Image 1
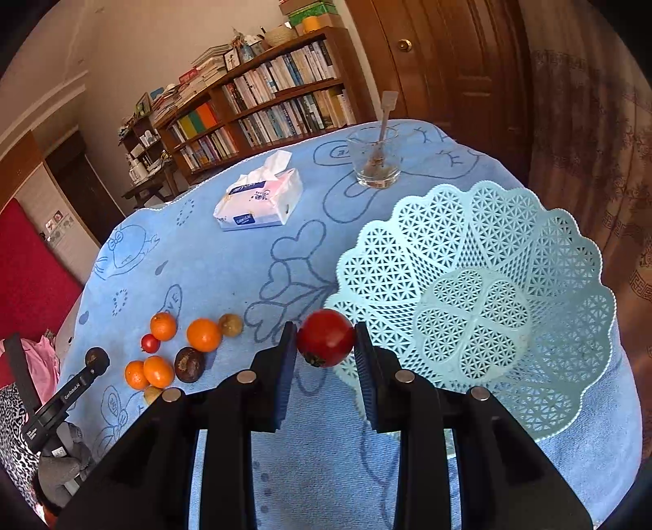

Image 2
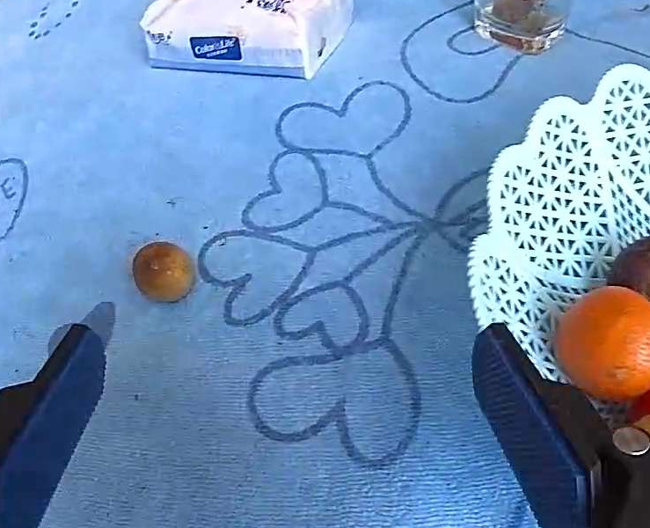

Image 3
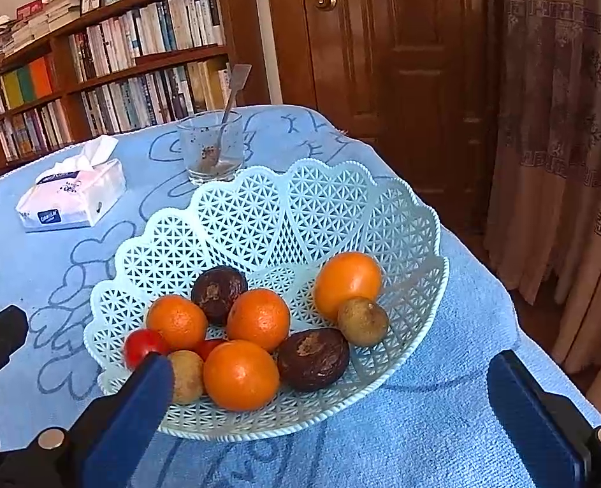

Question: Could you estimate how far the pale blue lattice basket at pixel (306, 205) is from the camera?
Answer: around 296 mm

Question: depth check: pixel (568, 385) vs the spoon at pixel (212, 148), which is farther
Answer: the spoon at pixel (212, 148)

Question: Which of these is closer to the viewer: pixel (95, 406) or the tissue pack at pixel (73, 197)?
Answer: pixel (95, 406)

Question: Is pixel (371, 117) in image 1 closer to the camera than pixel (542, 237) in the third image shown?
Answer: no

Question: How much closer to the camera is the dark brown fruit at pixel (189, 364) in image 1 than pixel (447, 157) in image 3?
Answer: 1143 mm

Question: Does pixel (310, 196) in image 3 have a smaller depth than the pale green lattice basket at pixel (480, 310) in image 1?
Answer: no

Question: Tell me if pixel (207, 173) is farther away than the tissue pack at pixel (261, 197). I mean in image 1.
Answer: yes

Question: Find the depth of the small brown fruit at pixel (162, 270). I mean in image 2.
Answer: around 211 mm

